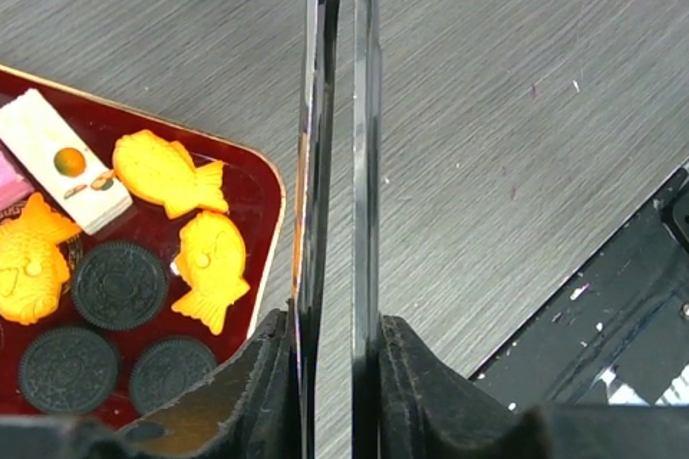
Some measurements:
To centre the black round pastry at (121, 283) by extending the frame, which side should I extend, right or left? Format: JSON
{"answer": "left"}

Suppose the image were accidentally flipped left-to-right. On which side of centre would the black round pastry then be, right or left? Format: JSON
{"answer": "right"}

